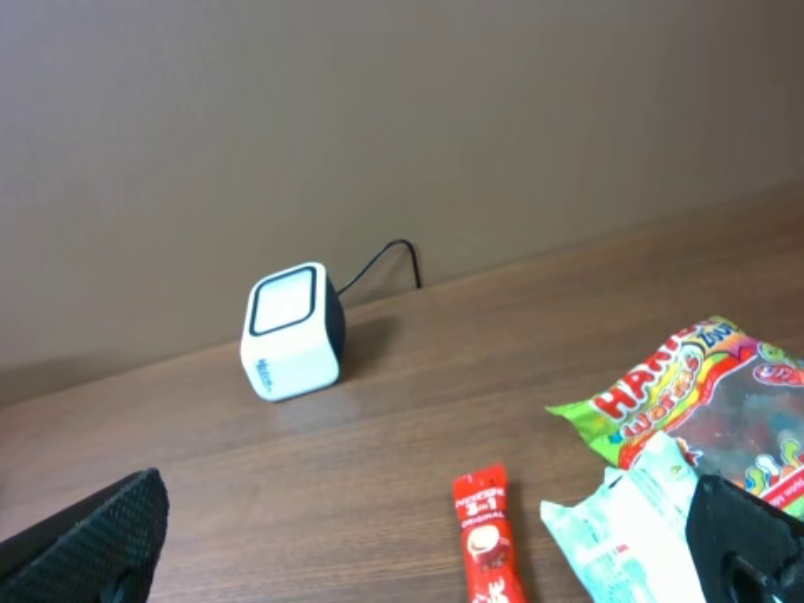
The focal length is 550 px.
**Question:** How much reach is still needed along the approach axis to get level with the red packet at 478,486, in centimeters?
**Answer:** Approximately 17.9 centimeters.

**Question:** Give me the side offset to the red packet at 478,486, measured from the fingertips. (Unit: centimeters)
**Answer:** 3.0 centimeters right.

